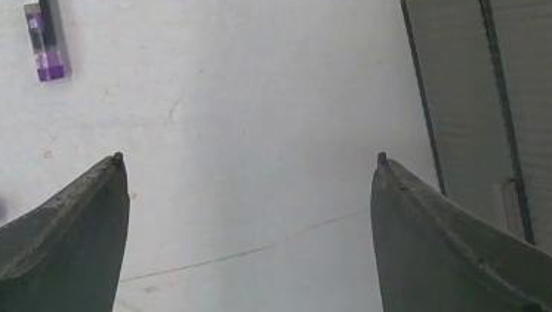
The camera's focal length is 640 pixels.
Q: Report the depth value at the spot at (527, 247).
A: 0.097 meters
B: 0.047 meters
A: A: 0.097 meters
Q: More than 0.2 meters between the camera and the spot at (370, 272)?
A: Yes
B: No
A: A: Yes
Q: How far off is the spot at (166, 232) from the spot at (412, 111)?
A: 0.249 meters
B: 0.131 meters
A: B: 0.131 meters
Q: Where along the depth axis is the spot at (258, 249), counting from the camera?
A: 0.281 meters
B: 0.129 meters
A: A: 0.281 meters
